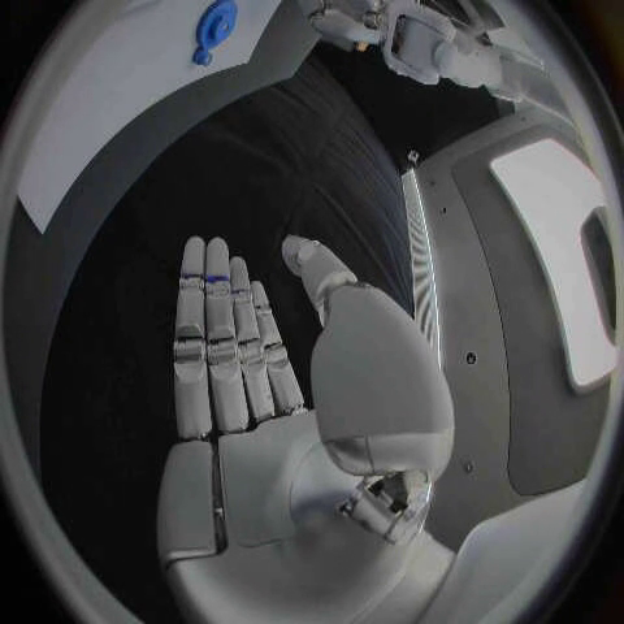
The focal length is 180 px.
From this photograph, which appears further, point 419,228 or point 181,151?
point 419,228

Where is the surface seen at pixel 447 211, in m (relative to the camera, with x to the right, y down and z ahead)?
(1.551, -0.886, 1.454)

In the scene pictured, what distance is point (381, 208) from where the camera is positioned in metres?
1.331

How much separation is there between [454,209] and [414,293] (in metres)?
0.945

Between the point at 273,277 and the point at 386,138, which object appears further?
the point at 386,138

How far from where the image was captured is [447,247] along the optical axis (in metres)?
1.385

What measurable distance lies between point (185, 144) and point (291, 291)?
608mm

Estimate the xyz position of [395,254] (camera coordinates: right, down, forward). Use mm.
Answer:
(738, -383, 1327)

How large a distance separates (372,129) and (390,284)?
6.635ft

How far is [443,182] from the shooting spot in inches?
61.07

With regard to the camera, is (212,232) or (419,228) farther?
(419,228)

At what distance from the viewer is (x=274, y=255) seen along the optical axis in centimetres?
61.2

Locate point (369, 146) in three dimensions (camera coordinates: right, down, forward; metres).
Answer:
(0.700, -1.479, 1.566)

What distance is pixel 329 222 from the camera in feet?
2.760

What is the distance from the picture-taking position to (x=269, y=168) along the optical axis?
66.5cm

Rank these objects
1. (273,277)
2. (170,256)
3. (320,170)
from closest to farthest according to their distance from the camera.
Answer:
(170,256) → (273,277) → (320,170)

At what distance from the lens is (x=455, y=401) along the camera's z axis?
39.00 inches

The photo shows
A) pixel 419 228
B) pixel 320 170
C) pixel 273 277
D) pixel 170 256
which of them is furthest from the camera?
pixel 419 228

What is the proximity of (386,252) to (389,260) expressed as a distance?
0.051 m

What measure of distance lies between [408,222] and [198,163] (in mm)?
2121

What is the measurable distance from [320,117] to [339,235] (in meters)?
0.899

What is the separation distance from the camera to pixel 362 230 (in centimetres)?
103.3

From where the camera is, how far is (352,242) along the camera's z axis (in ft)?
3.091
